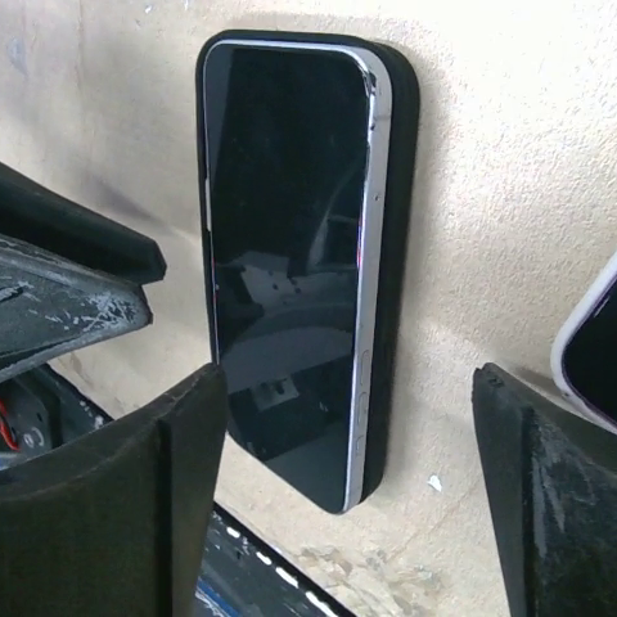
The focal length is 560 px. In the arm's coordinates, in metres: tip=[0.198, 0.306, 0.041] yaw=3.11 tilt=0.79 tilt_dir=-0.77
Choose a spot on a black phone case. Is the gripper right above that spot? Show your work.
Black phone case: pixel (400, 71)
Spot straight below the gripper: (410, 336)
Offset right in the picture: about 0.000 m
Offset up in the picture: about 0.075 m
Picture right, in the arm's axes = (cos(yaw), sin(yaw)) = (cos(3.11), sin(3.11)) = (-1.000, 0.032)
Picture up, in the arm's axes = (-sin(yaw), cos(yaw)) = (-0.032, -1.000)
Move = offset right * picture right + offset up * picture up = 0.000 * (-1.000, 0.032) + 0.075 * (-0.032, -1.000) = (-0.002, -0.075) m
Target = tip + move = (0.198, 0.306) + (-0.002, -0.075) = (0.196, 0.231) m
Length of the move = sqrt((-0.002)^2 + (-0.075)^2) = 0.075 m
Lined up (within 0.02 m)? 0.075 >= 0.02, so no
